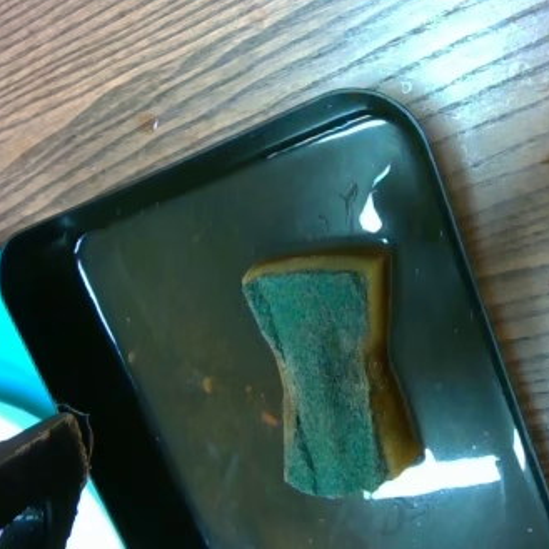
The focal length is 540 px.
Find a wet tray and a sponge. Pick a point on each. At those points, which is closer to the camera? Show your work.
Wet tray: pixel (120, 274), depth: about 25.1 cm
Sponge: pixel (317, 296), depth: about 20.0 cm
Depths: 20.0 < 25.1
Closer: sponge
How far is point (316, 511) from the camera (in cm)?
25.7
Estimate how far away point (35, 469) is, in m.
0.081
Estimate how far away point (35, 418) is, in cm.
28.9
